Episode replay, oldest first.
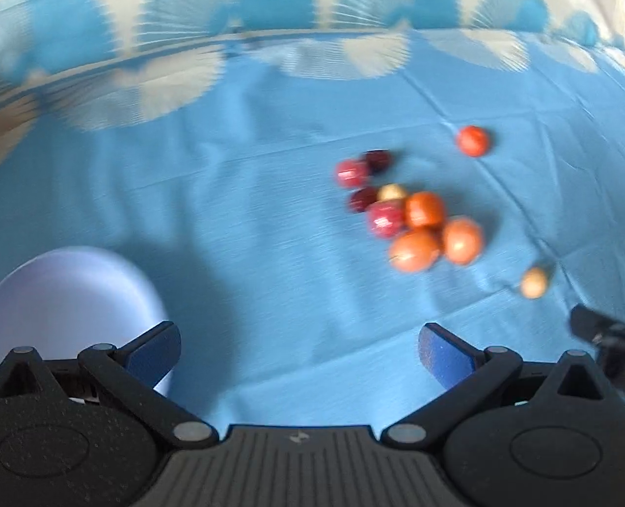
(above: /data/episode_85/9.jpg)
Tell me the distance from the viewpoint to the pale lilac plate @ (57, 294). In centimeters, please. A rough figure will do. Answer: 26 cm
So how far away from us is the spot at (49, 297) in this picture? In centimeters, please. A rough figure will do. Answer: 25 cm
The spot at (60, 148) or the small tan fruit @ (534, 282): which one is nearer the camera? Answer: The small tan fruit @ (534, 282)
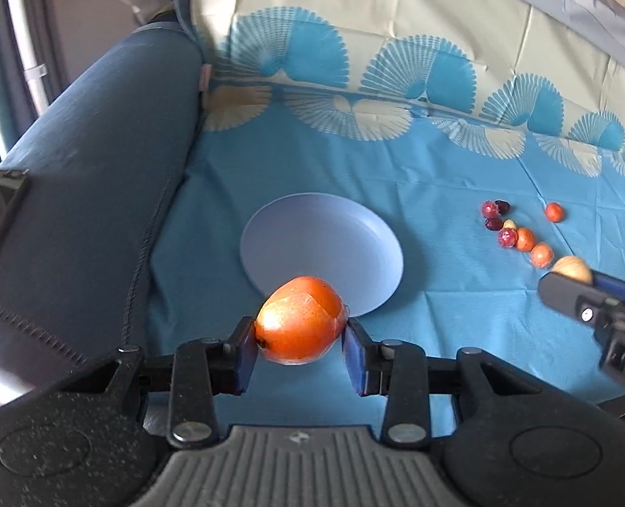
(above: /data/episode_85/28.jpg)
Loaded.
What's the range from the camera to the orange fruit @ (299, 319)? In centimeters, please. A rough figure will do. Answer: 14 cm
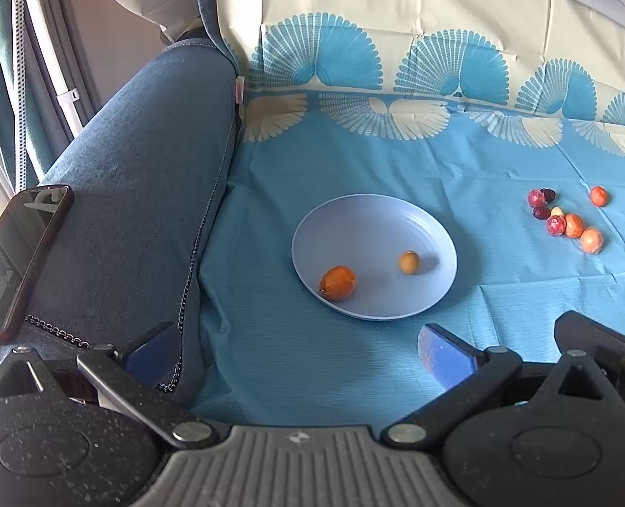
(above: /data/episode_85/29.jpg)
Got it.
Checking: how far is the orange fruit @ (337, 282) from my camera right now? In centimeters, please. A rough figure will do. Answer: 39 cm
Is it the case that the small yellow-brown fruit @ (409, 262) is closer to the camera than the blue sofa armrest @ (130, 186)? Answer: No
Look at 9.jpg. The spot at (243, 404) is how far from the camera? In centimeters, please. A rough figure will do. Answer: 23 cm
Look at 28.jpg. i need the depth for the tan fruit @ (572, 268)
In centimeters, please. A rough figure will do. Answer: 17 cm
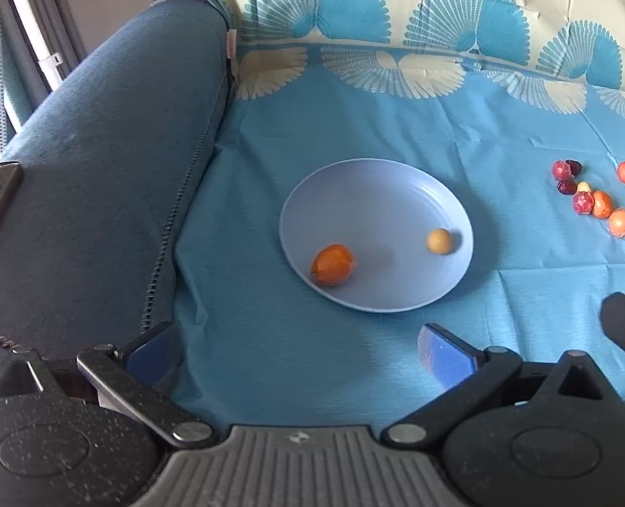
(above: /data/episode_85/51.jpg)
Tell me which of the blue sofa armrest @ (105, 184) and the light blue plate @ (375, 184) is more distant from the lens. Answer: The light blue plate
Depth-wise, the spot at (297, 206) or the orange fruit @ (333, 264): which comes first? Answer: The orange fruit @ (333, 264)
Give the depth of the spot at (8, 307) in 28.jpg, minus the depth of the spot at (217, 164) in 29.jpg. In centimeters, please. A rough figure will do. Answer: -32 cm
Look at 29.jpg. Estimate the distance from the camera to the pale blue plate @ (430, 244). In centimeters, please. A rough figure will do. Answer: 45 cm
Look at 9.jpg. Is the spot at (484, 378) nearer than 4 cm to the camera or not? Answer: No
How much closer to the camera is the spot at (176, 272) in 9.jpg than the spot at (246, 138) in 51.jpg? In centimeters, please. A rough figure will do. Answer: 20 cm
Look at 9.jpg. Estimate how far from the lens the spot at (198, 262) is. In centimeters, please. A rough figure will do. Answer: 30 cm
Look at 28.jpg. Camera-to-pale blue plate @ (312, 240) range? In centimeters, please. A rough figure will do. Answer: 48 cm
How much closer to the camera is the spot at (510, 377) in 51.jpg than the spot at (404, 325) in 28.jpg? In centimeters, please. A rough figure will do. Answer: 33 cm
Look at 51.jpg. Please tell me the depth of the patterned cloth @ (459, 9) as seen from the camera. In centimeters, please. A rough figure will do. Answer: 53 cm
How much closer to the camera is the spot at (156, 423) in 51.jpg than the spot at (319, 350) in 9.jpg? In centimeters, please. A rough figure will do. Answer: 20 cm
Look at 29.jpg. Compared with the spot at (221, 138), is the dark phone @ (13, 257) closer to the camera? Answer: Yes
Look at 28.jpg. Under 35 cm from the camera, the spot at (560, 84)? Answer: No
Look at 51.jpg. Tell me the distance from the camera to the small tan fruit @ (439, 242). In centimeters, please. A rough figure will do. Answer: 36 cm
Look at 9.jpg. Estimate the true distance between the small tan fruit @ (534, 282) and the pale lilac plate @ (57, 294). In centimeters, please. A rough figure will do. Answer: 41 cm
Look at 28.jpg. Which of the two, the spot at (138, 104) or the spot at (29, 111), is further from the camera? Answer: The spot at (29, 111)
